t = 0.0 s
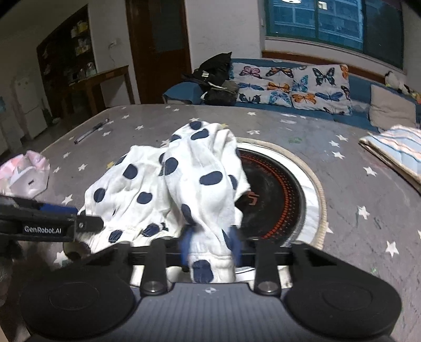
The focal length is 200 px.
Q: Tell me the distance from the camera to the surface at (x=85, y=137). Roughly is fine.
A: The camera is separated from the surface at (x=85, y=137) by 18 inches.
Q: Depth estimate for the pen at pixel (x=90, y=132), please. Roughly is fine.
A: In this image, the depth of the pen at pixel (x=90, y=132) is roughly 19 inches.
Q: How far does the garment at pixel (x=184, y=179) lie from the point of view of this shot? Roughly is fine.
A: From where the picture was taken, the garment at pixel (x=184, y=179) is about 7 inches away.
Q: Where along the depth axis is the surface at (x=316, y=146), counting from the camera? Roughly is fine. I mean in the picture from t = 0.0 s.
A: From where the picture was taken, the surface at (x=316, y=146) is about 13 inches away.
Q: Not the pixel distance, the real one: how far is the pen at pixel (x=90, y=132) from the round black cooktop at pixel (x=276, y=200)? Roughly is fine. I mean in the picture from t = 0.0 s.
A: The round black cooktop at pixel (x=276, y=200) lies at a distance from the pen at pixel (x=90, y=132) of about 21 inches.
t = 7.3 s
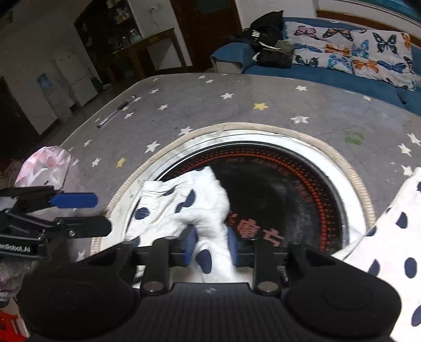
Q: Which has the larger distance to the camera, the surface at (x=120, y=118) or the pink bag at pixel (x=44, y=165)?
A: Of the surface at (x=120, y=118) and the pink bag at pixel (x=44, y=165), the one farther from the camera is the surface at (x=120, y=118).
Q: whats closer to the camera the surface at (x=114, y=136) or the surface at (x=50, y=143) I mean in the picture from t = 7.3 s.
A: Weighing the surface at (x=114, y=136) against the surface at (x=50, y=143) for camera distance, the nearer is the surface at (x=114, y=136).
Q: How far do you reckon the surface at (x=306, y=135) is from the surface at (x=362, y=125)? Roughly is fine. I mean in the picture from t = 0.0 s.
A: The Euclidean distance from the surface at (x=306, y=135) to the surface at (x=362, y=125) measures 56 inches.
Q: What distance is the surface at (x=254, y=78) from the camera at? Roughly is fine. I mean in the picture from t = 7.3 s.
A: The camera is separated from the surface at (x=254, y=78) by 15 inches.
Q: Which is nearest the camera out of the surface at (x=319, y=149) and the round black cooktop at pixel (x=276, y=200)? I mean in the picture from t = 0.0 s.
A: Between the round black cooktop at pixel (x=276, y=200) and the surface at (x=319, y=149), the nearer to the camera turns out to be the round black cooktop at pixel (x=276, y=200).
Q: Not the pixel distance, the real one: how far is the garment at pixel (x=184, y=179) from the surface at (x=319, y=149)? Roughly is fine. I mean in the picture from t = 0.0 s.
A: The garment at pixel (x=184, y=179) and the surface at (x=319, y=149) sit about 11 inches from each other.
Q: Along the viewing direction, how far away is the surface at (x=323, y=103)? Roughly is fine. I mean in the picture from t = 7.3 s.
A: Seen from the camera, the surface at (x=323, y=103) lies at a depth of 11 inches.
